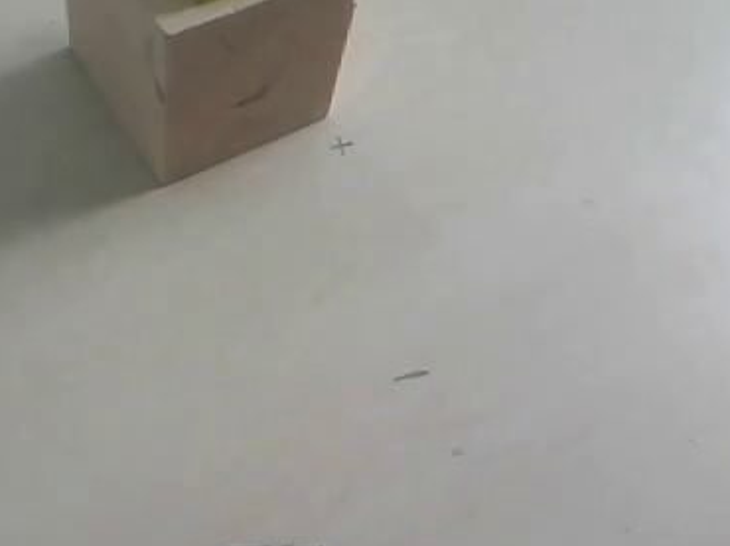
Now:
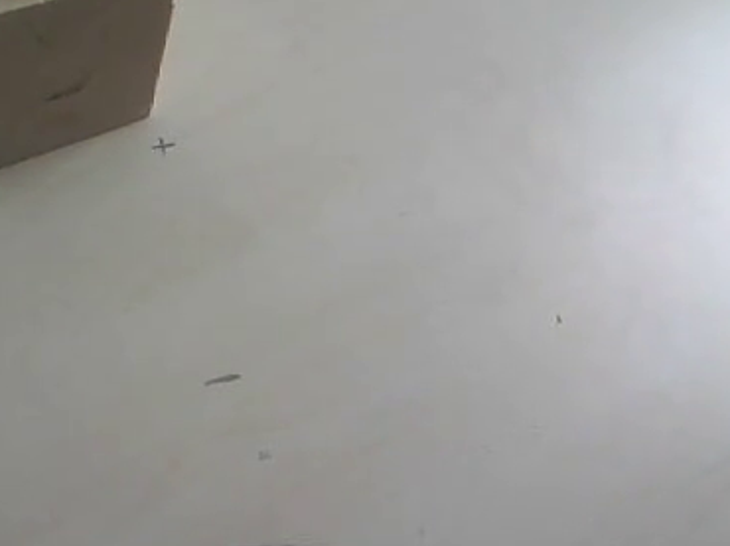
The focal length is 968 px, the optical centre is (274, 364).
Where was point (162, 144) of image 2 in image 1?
[341, 144]
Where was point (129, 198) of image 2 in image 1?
[310, 199]
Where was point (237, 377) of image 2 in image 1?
[425, 372]
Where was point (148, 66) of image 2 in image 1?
[329, 67]
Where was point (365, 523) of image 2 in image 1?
[564, 520]
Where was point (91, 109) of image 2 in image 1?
[273, 113]
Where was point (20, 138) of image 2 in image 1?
[207, 146]
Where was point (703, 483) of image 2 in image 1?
out of view
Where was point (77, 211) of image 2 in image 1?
[261, 214]
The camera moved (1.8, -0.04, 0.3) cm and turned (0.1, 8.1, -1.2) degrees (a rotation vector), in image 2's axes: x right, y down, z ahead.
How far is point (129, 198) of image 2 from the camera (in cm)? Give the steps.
In image 1: (310, 199)
Lens distortion: small
Corrected for the turn = (310, 199) rotated by (-0.1, -8.1, 1.2) degrees = (176, 199)
Shift in x = 176 - 129 = 47 px
Pixels from centre = 176 - 274 = -98 px
Depth = (focal length * move right - pixels from centre * move ahead) / shift = (968 * 1.8 - (-98) * 0.3) / 47 = (1742.4 - (-29.4)) / 47 = 1771.8 / 47 = 37.7 cm
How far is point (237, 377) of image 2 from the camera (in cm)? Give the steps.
In image 1: (425, 372)
Lens distortion: small
Corrected for the turn = (425, 372) rotated by (-0.1, -8.1, 1.2) degrees = (287, 375)
Shift in x = 287 - 237 = 50 px
Pixels from centre = 287 - 274 = 13 px
Depth = (focal length * move right - pixels from centre * move ahead) / shift = (968 * 1.8 - 13 * 0.3) / 50 = (1742.4 - 3.9) / 50 = 1738.5 / 50 = 34.8 cm
